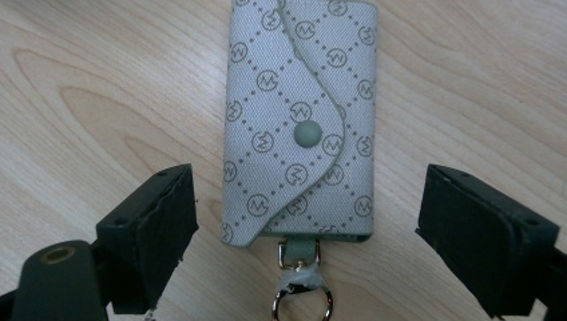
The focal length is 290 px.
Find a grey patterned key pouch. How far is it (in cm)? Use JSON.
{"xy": [298, 189], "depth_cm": 11.1}
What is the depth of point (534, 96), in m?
0.143
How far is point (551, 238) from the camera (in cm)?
5.9
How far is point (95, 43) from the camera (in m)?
0.138
